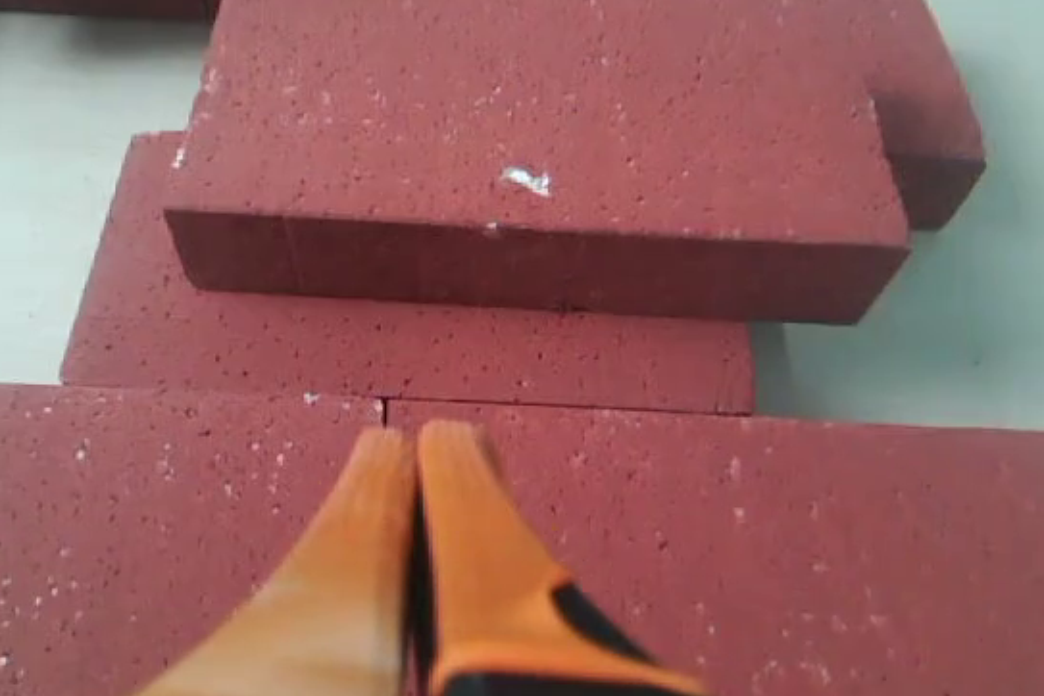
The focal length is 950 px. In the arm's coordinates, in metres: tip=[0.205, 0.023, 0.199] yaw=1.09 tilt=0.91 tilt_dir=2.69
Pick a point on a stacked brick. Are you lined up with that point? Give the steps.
Stacked brick: at (535, 141)
Where the gripper would land, going straight down: (431, 682)
Error right in the image ~ 0.034 m
Error up in the image ~ 0.161 m
Image right, in the arm's axes = (cos(yaw), sin(yaw)) = (cos(1.09), sin(1.09)) = (0.462, 0.887)
Image up, in the arm's axes = (-sin(yaw), cos(yaw)) = (-0.887, 0.462)
Move = error right * image right + error up * image up = 0.034 * (0.462, 0.887) + 0.161 * (-0.887, 0.462) = (-0.127, 0.105) m
Goal = tip + move = (0.205, 0.023) + (-0.127, 0.105) = (0.078, 0.128) m
Distance to move = sqrt((-0.127)**2 + 0.105**2) = 0.165 m
Lined up (within 0.02 m)? 0.165 >= 0.02, so no
